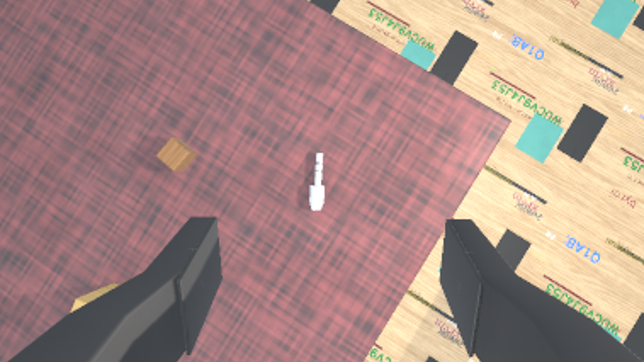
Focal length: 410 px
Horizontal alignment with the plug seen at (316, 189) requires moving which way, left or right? left
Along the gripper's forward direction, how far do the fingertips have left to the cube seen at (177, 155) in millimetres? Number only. 245
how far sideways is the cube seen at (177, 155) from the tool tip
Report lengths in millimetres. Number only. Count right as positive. -139
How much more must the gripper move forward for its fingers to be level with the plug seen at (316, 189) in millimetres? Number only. 234
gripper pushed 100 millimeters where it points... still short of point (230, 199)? yes
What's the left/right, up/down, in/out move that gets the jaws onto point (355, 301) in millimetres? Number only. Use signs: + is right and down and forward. (20, 182, 205)
